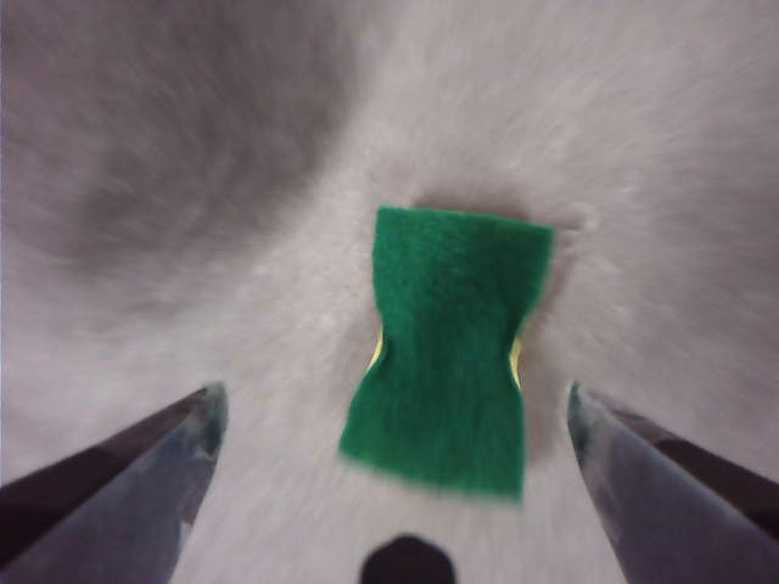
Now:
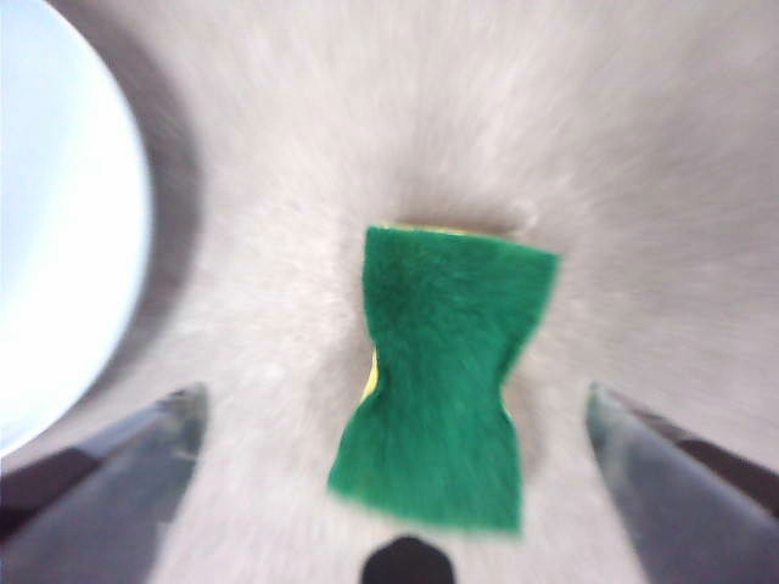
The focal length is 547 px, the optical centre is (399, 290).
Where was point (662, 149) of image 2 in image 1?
[729, 176]
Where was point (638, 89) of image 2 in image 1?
[712, 117]
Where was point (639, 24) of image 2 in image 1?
[722, 58]
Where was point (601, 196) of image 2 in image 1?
[661, 212]
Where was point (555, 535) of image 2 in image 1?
on the gripper
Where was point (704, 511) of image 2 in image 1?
on the gripper
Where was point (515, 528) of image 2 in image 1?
on the gripper
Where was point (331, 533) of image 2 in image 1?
on the gripper
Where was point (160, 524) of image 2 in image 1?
on the gripper
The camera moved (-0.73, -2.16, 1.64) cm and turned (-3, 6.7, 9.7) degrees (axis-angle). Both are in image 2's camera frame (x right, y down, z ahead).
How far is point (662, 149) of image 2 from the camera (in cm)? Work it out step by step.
Same point in image 1: (729, 176)
Lens distortion: small
With the camera's turn undone = (729, 176) rotated by (3, -6.7, -9.7) degrees = (627, 107)
Parallax in y = 107 - 149 = -42 px
Pixels from centre = 107 - 290 = -183 px
Depth = (focal length * move down - pixels from centre * move ahead) / parallax = (547 * (-2.16) - (-183) * 1.64) / (-42) = (-1181.52 - (-300.12)) / (-42) = -881.4 / (-42) = 21.0 cm
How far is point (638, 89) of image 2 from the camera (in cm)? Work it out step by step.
Same point in image 1: (712, 117)
Lens distortion: small
With the camera's turn undone = (712, 117) rotated by (3, -6.7, -9.7) degrees = (604, 52)
Parallax in y = 52 - 89 = -37 px
Pixels from centre = 52 - 290 = -238 px
Depth = (focal length * move down - pixels from centre * move ahead) / parallax = (547 * (-2.16) - (-238) * 1.64) / (-37) = (-1181.52 - (-390.32)) / (-37) = -791.2 / (-37) = 21.4 cm
